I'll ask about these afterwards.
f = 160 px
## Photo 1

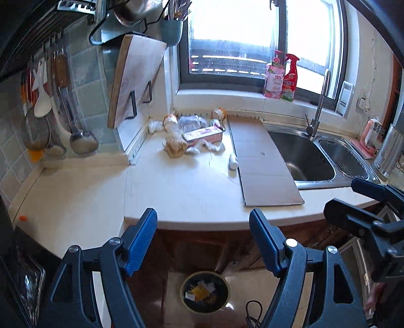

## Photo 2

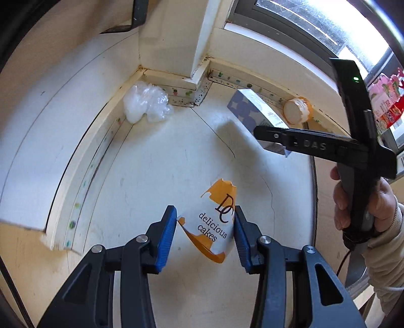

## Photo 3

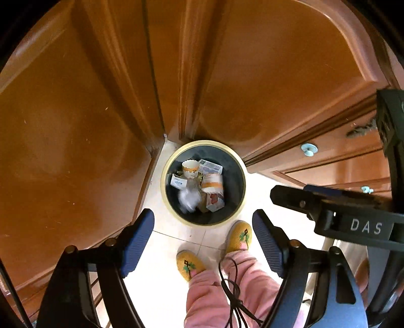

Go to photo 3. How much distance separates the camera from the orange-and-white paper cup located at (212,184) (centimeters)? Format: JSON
{"answer_cm": 51.3}
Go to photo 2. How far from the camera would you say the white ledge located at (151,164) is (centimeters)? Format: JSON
{"answer_cm": 18.2}
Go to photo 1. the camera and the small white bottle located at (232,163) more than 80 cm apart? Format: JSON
{"answer": false}
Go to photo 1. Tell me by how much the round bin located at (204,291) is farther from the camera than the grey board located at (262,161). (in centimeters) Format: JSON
{"answer_cm": 22.7}
